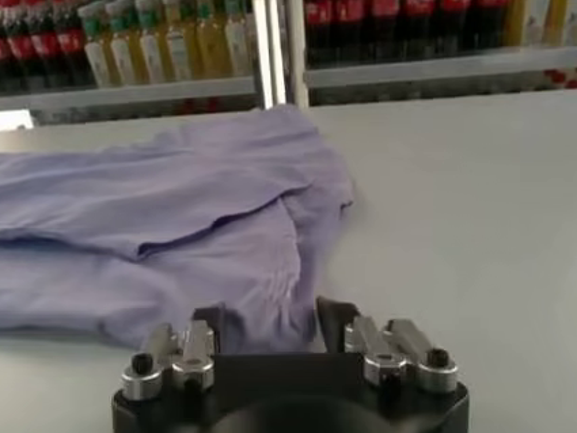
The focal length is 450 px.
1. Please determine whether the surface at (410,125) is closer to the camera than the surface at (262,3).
Yep
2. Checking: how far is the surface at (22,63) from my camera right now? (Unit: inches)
44.4
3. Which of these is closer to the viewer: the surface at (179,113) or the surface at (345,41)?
surface at (345,41)
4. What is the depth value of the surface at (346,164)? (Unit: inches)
16.2
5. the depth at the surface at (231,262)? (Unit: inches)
11.2
